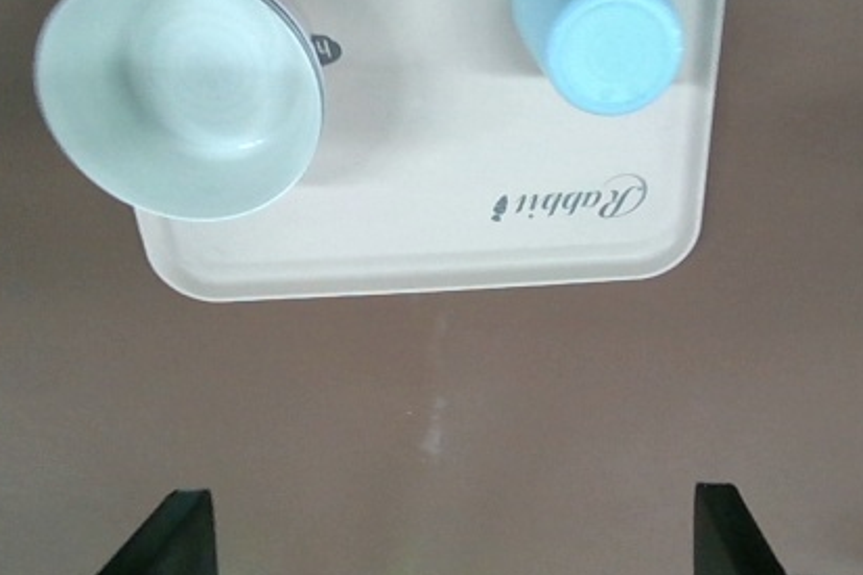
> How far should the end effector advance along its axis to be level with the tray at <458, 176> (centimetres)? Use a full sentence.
For the fingertips to be even with the tray at <458, 176>, the arm must advance 28.2 centimeters.
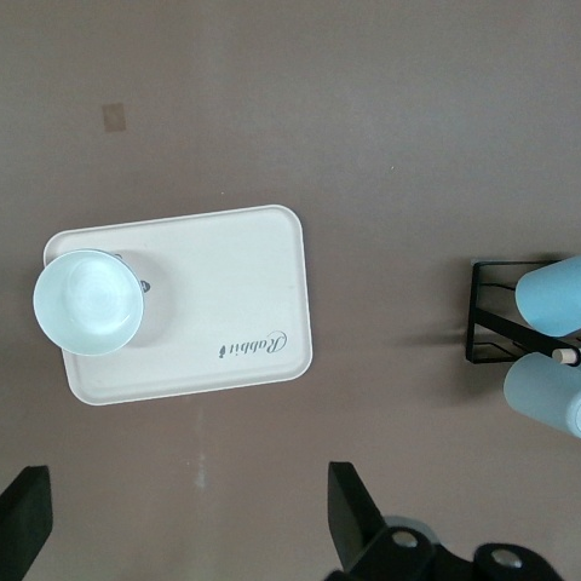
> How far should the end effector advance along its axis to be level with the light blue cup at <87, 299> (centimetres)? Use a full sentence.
For the fingertips to be even with the light blue cup at <87, 299>, the arm must advance 39.3 centimeters.
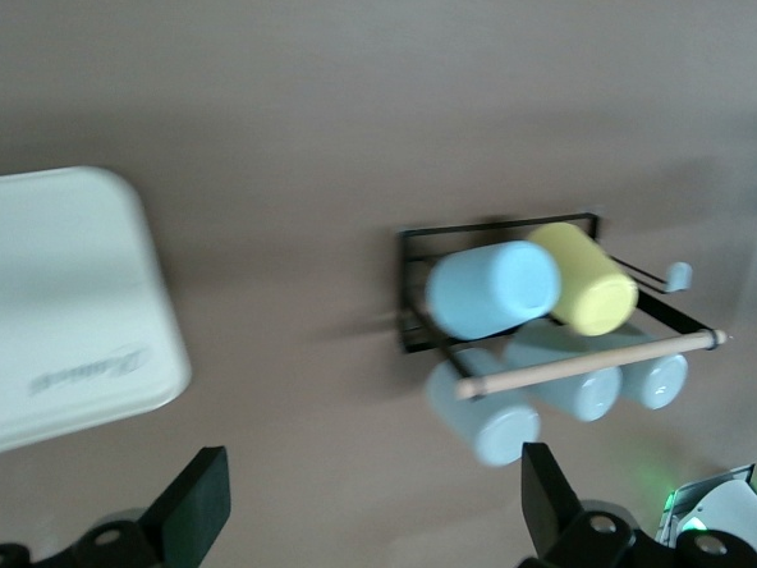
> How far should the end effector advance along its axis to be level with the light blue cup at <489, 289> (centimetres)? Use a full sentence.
For the fingertips to be even with the light blue cup at <489, 289>, the arm must advance 18.9 centimeters.
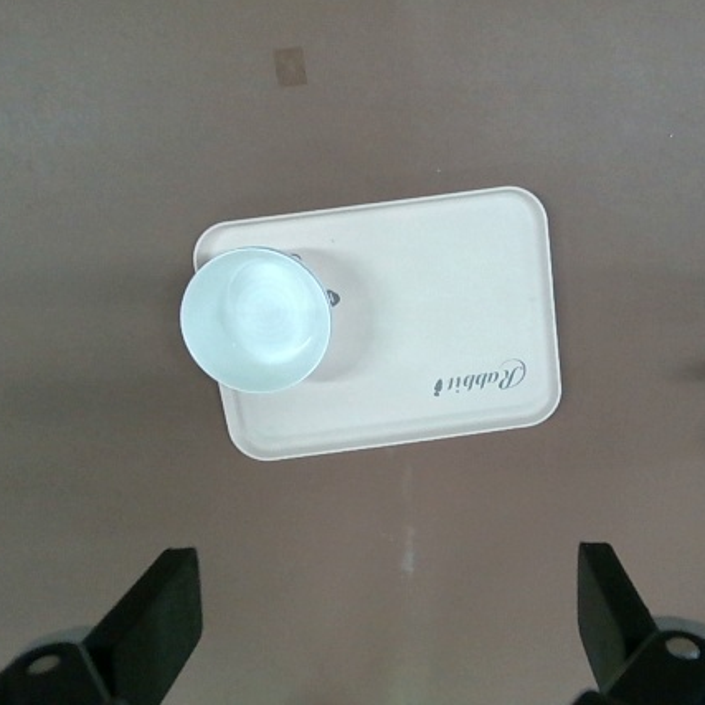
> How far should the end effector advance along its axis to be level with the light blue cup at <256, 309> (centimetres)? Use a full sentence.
For the fingertips to be even with the light blue cup at <256, 309>, the arm must advance 39.2 centimeters.
